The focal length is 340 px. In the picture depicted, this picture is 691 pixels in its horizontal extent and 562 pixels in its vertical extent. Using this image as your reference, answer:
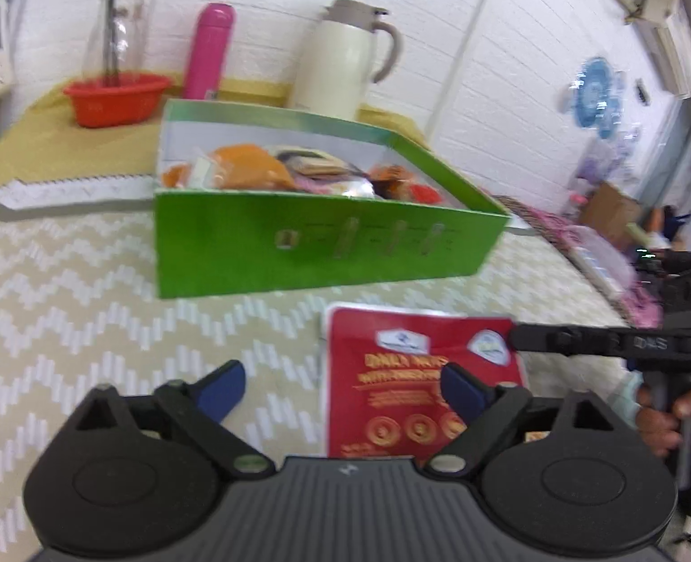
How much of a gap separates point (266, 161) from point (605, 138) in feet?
5.079

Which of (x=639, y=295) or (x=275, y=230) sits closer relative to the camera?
(x=275, y=230)

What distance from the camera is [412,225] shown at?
0.718 ft

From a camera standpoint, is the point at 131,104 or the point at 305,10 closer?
the point at 131,104

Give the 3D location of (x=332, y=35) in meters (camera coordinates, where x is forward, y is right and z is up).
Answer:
(0.445, -0.024, 0.407)

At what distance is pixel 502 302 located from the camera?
28.8 cm

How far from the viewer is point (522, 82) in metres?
0.735

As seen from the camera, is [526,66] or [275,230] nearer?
[275,230]

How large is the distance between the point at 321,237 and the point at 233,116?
20.7 centimetres

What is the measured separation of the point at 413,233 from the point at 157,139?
13.36 inches

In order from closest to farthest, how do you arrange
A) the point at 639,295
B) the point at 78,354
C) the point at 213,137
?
the point at 78,354 < the point at 213,137 < the point at 639,295

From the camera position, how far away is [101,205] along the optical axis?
0.217 m

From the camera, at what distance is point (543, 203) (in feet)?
3.793

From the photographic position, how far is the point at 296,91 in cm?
51.4

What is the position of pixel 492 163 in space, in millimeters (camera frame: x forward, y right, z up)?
(911, 448, 362)

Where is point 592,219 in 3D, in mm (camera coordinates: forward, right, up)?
(1194, 1119, 284)

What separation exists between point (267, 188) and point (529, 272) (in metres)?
0.322

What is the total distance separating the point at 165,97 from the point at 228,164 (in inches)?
17.76

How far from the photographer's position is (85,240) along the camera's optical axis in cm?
18.3

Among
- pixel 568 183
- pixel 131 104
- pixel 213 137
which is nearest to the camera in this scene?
pixel 213 137

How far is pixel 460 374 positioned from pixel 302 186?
0.173m

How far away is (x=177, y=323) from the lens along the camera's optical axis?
0.539 feet

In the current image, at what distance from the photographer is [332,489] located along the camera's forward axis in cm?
5.0
